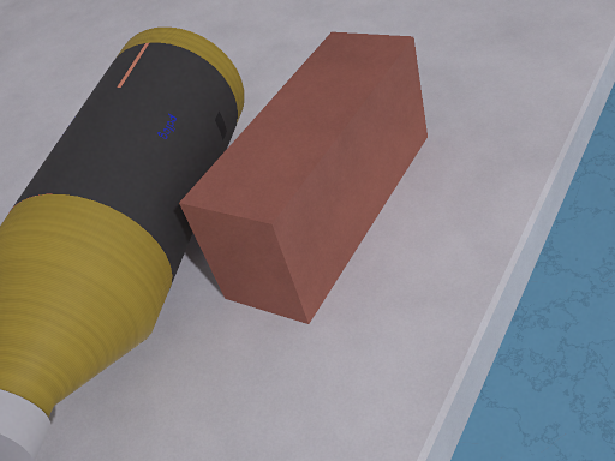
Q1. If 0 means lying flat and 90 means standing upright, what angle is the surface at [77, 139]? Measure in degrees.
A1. 6

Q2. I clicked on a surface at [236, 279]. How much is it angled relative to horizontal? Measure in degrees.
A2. 90

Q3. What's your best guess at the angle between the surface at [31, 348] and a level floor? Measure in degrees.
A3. 44

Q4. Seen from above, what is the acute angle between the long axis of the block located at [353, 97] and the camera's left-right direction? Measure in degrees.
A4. 60

